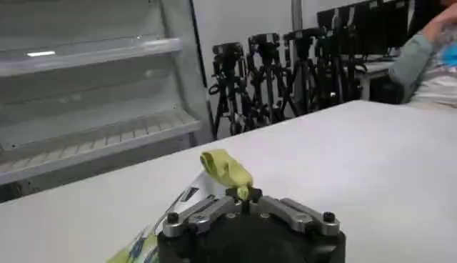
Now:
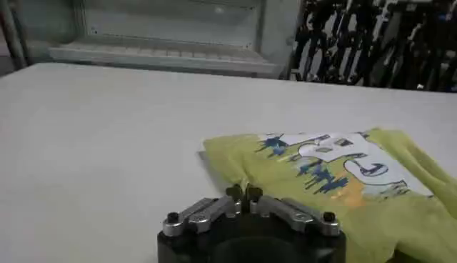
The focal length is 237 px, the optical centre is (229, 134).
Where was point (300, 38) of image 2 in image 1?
[220, 86]
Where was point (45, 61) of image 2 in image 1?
out of view
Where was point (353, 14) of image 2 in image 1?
[256, 53]
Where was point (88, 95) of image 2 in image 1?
out of view
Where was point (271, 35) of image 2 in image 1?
[190, 93]
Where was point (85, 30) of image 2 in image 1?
[0, 147]
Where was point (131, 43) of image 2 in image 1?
[54, 145]
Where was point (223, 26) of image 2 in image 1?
[145, 97]
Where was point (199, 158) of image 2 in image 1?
out of view
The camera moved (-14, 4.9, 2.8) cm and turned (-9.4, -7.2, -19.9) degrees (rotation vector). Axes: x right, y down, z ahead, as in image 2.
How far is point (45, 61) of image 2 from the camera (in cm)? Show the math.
Same point in image 1: out of view, so can't triangulate
Estimated depth ≈ 86.6 cm
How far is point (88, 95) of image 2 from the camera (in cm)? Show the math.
Same point in image 1: out of view, so can't triangulate
Estimated depth ≈ 38.4 cm
